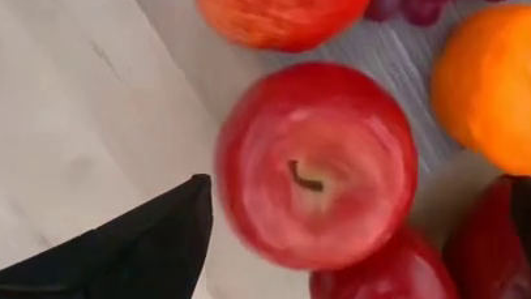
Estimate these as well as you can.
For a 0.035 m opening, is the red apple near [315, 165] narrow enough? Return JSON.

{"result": false}

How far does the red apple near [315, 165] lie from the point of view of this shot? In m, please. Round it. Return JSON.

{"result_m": 0.14}

